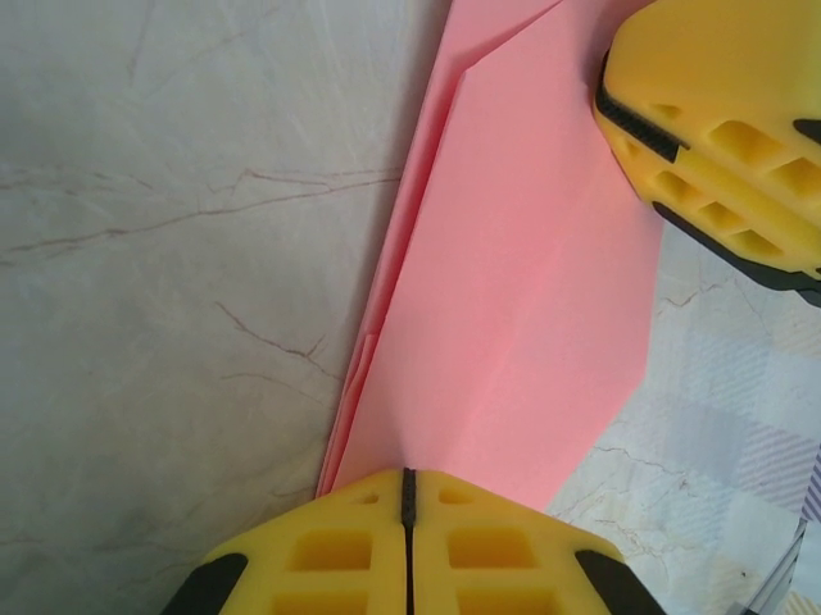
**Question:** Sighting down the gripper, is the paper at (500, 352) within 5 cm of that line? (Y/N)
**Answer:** Y.

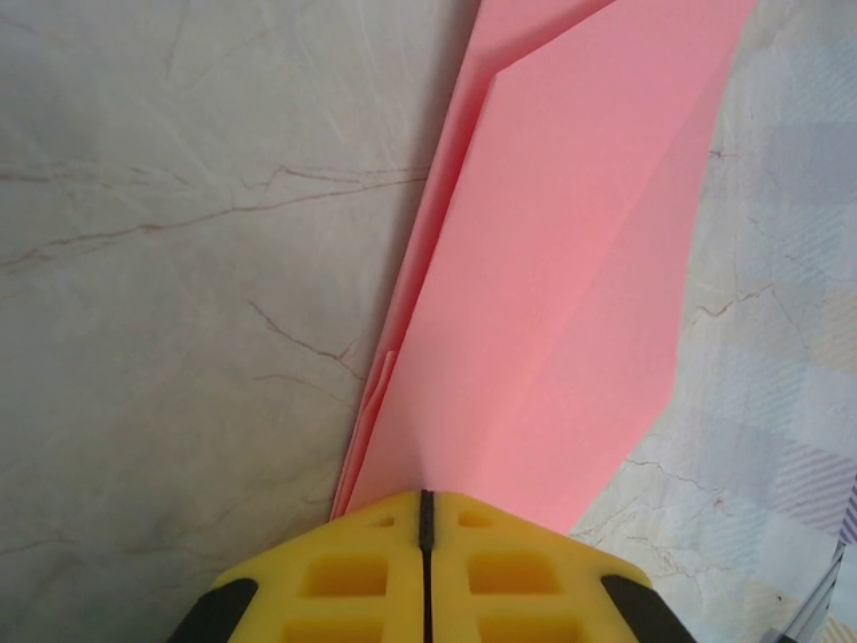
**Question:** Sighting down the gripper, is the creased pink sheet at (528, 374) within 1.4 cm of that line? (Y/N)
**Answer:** N.

